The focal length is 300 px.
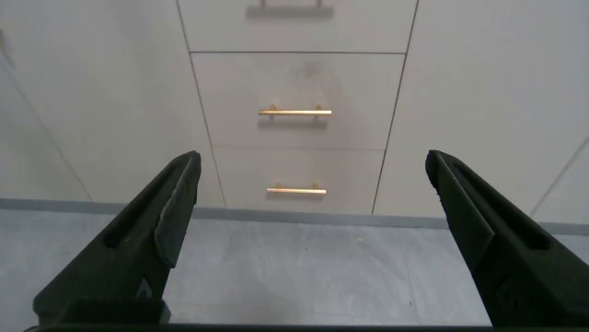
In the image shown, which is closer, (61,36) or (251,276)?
(61,36)

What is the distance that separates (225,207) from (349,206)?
0.388 meters

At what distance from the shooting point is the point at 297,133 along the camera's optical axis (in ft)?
2.398

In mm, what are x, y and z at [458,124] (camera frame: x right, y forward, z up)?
(391, 705, 96)

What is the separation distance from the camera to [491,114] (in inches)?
26.80

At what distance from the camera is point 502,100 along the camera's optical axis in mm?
654

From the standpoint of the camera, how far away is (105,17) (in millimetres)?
563

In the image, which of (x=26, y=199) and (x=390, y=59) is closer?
(x=390, y=59)

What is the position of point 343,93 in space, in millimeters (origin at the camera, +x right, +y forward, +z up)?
(111, 656, 157)

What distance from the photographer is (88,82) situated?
667 mm

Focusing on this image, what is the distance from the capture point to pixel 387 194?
86.6 cm

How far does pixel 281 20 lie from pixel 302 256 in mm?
623

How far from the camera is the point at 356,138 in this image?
737 mm

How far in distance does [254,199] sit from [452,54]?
62.9cm

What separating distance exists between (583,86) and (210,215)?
0.991 meters

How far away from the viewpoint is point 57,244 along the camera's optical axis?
0.927m

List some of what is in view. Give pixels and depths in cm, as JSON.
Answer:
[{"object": "drawers", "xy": [294, 112], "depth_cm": 67.2}]
